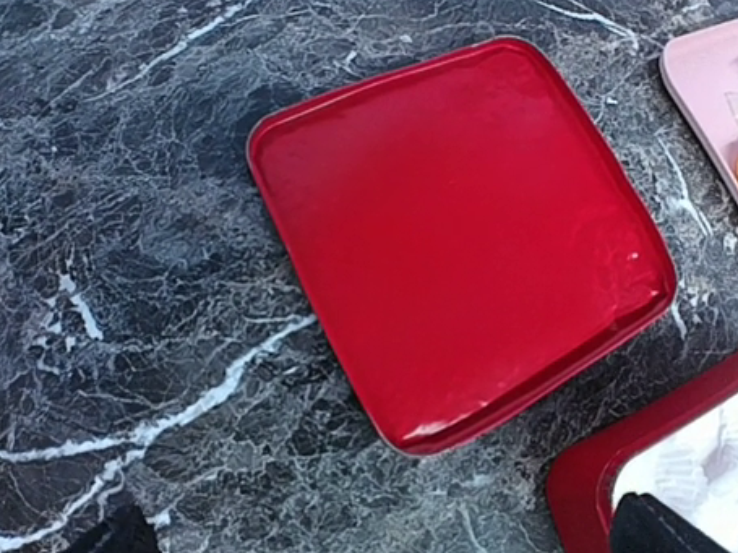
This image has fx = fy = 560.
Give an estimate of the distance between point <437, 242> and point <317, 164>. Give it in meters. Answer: 0.072
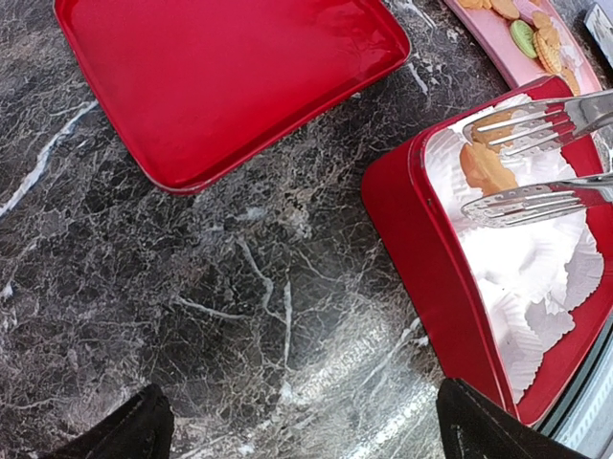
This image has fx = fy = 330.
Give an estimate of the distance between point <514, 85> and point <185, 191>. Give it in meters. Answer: 0.267
